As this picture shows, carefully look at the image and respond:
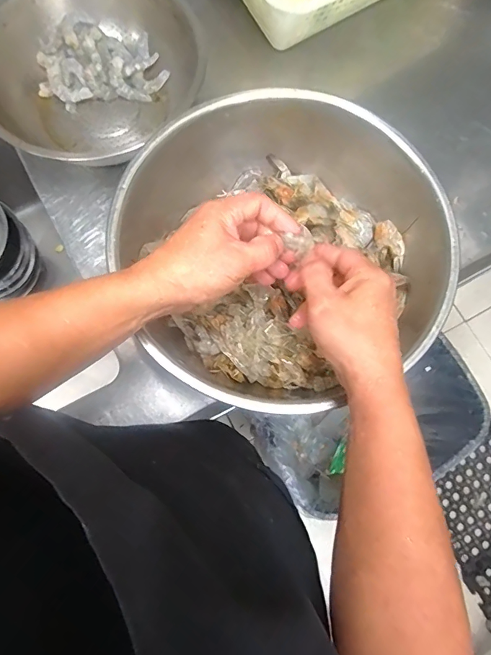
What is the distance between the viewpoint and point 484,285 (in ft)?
4.49

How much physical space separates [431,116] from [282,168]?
0.802 ft

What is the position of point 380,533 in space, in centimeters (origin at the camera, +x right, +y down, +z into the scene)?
(8.8, 13.5, 28.2)

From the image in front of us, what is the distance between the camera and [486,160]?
0.58 metres

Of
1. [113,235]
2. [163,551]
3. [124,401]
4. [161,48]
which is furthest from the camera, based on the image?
[161,48]

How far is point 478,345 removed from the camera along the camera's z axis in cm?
132.0

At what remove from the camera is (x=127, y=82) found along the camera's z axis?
1.863 ft

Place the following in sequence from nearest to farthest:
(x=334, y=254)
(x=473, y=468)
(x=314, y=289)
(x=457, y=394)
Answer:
(x=314, y=289)
(x=334, y=254)
(x=457, y=394)
(x=473, y=468)

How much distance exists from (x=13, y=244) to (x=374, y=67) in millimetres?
645

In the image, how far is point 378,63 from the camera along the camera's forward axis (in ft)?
2.02

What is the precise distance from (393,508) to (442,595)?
0.06 metres

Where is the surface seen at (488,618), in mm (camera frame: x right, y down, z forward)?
(644, 773, 1147)

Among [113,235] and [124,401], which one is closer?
[113,235]

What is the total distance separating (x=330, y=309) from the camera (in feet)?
1.06

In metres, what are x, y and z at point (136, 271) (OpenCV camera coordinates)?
(-0.085, -0.043, 0.336)

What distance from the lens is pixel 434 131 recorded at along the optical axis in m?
0.58

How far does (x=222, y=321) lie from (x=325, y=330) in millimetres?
151

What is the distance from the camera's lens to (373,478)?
29.5cm

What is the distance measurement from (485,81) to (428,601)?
65.4cm

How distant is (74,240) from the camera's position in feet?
1.73

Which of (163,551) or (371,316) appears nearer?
(163,551)

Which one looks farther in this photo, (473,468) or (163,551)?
(473,468)

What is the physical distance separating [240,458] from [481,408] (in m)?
0.61
